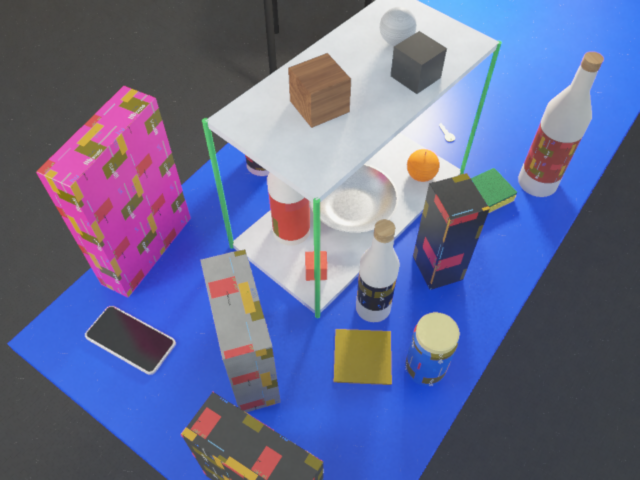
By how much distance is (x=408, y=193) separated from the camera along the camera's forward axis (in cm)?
117.4

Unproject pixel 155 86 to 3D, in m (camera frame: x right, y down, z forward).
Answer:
(-0.639, -0.597, 2.380)

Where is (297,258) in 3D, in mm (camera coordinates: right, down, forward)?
(-40, 33, 1090)

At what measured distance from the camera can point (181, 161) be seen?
2.159 m

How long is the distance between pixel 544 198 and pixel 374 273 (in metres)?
0.462

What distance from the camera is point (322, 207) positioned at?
1.142m

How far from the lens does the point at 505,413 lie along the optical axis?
1646 millimetres

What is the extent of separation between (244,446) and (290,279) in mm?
390

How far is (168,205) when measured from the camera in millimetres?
1062

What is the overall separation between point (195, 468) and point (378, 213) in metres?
0.539

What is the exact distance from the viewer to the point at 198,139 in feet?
7.282

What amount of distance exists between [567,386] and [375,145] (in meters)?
1.178

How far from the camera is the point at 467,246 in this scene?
981 millimetres

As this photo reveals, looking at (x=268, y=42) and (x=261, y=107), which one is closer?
(x=261, y=107)

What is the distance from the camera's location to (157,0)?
2.696 m

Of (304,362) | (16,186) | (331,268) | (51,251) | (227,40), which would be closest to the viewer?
(304,362)

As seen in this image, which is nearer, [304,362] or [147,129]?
[147,129]

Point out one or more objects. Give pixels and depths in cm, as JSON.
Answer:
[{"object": "block", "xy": [418, 62], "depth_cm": 84.8}, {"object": "box", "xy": [241, 330], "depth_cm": 79.5}]
